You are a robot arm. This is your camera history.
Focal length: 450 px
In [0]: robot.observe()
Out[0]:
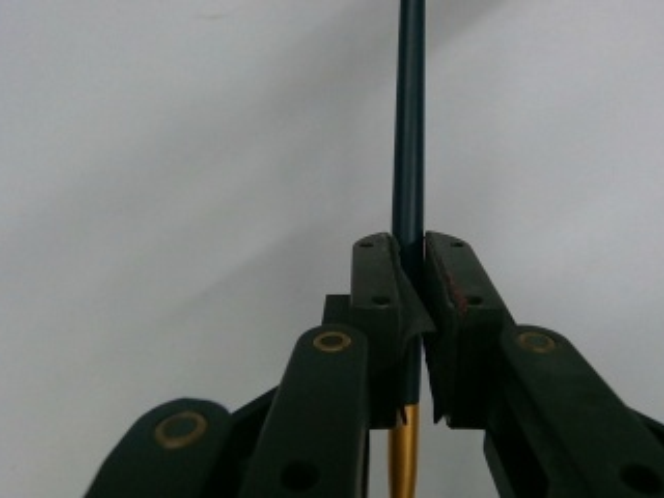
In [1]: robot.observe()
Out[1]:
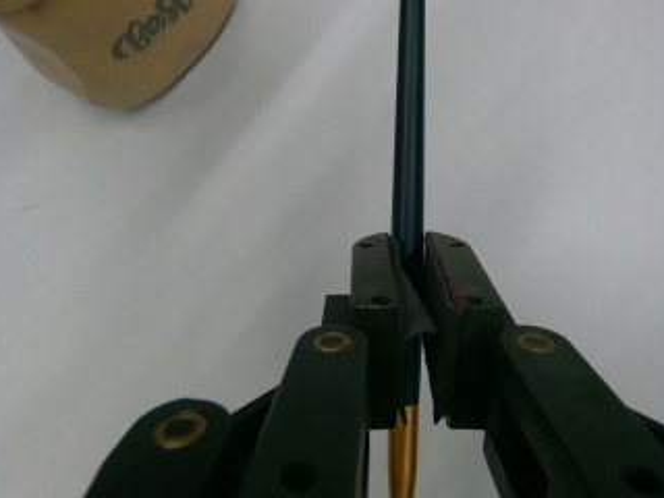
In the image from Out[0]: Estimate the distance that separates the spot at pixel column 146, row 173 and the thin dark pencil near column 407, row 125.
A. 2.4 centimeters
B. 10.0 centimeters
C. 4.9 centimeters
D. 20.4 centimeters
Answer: B
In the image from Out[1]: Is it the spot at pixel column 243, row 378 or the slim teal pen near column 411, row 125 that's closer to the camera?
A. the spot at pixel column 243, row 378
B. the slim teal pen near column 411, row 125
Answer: B
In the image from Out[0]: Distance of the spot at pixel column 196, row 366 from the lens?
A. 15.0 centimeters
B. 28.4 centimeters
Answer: A
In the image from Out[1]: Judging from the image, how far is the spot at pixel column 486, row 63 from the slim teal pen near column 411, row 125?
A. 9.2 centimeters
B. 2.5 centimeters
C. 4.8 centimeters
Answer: A
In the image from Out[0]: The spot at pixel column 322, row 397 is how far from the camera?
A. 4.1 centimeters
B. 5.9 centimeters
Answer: B
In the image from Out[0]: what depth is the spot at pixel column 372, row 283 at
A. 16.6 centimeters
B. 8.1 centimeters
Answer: B
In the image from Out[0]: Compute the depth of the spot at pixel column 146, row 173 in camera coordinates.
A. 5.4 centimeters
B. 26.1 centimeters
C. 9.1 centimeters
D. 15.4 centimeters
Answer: D
